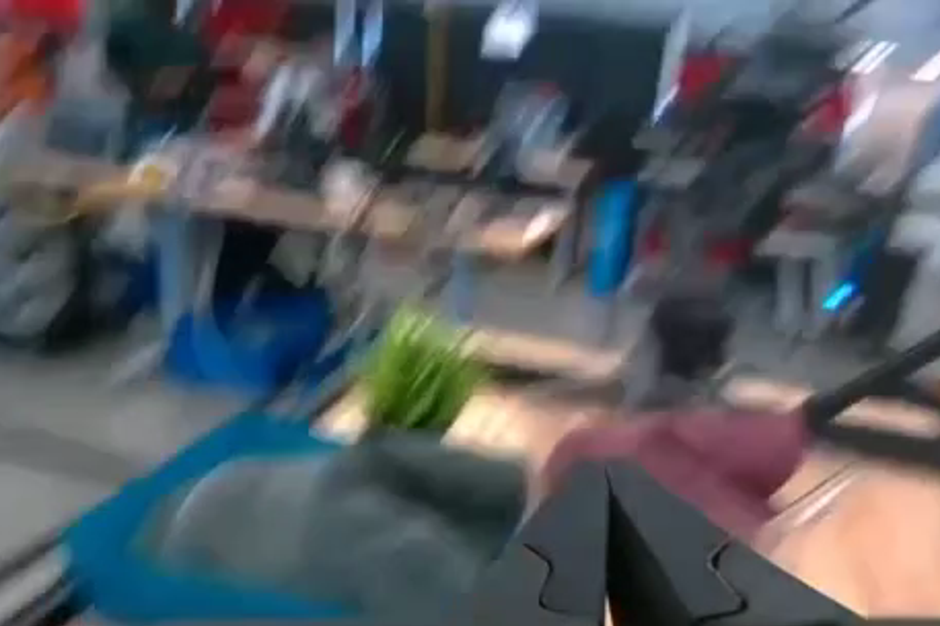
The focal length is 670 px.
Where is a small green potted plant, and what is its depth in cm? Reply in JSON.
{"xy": [422, 377], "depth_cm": 52.0}
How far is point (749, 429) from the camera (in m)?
0.511
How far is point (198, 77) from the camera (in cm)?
272.3
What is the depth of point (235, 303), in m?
3.125
